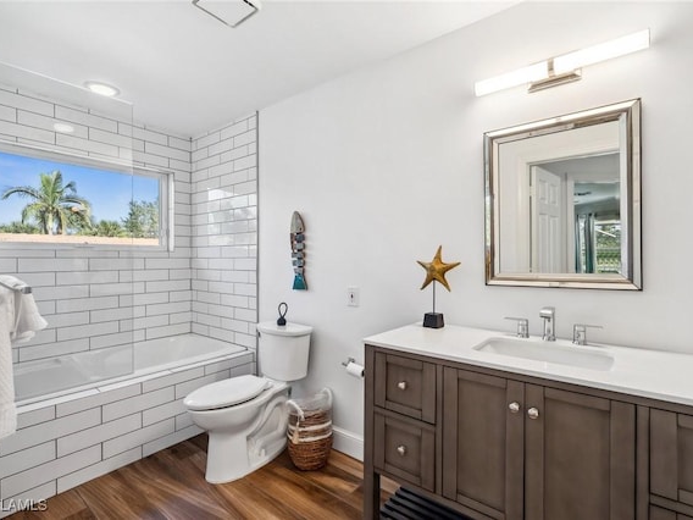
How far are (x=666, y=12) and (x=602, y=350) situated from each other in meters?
1.28

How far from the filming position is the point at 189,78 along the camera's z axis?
7.80 ft

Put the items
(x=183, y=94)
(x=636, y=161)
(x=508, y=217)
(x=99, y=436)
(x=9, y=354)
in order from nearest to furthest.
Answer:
1. (x=9, y=354)
2. (x=636, y=161)
3. (x=508, y=217)
4. (x=99, y=436)
5. (x=183, y=94)

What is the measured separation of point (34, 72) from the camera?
2251mm

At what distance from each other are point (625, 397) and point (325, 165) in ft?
6.39

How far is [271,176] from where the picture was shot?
277 cm

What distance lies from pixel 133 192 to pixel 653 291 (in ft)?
10.2

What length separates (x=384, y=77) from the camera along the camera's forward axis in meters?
2.15

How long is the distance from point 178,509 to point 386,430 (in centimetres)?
111

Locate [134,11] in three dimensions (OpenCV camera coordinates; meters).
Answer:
(-0.97, -1.14, 1.74)

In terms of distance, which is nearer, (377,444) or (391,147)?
(377,444)

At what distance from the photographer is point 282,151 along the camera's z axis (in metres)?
2.69

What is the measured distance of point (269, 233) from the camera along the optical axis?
2.79 meters

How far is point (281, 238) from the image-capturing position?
107 inches

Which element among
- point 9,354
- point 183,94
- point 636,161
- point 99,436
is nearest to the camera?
point 9,354

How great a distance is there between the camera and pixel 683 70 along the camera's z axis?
1.34 m

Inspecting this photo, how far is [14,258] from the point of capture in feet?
6.79

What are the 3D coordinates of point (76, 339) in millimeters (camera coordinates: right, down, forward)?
(-1626, 481, 2286)

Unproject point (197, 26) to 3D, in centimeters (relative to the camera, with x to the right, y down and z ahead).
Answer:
(-73, -114, 185)

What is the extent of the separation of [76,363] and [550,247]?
268 cm

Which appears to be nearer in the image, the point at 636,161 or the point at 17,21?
the point at 636,161

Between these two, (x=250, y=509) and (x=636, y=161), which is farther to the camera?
(x=250, y=509)

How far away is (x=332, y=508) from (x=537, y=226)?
164 cm
